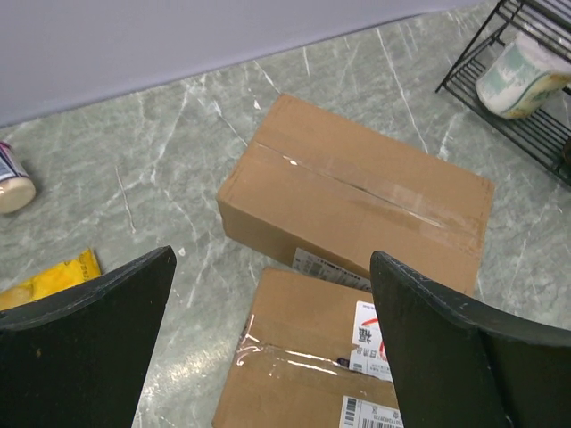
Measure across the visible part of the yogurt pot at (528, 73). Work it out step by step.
True span ≈ 9.2 cm
Edge pixels: (496, 59), (546, 100)
Span in the image = √((546 - 496)² + (100 - 59)²) = 65 px
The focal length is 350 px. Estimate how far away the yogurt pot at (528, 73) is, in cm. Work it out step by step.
Depth = focal length · true span / span in the image = 350 · 9.2 / 65 = 49.5 cm
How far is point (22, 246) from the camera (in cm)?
42.2
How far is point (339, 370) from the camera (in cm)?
30.5
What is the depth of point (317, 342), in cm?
31.3
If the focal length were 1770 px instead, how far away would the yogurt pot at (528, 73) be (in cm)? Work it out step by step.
Depth = focal length · true span / span in the image = 1770 · 9.2 / 65 = 250.5 cm
